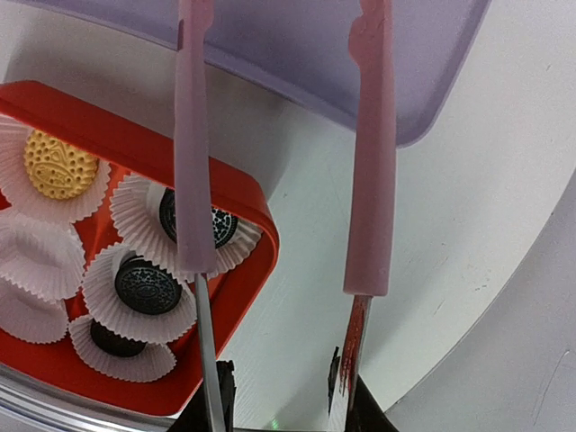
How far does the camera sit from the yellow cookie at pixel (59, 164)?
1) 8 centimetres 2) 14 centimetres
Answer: 2
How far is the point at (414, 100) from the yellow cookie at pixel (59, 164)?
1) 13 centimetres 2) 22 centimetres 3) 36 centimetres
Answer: 2
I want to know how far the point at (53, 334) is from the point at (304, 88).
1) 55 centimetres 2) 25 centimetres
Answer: 2
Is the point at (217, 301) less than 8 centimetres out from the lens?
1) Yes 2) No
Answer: 2
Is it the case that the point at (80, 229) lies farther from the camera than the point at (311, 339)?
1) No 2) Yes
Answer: 1
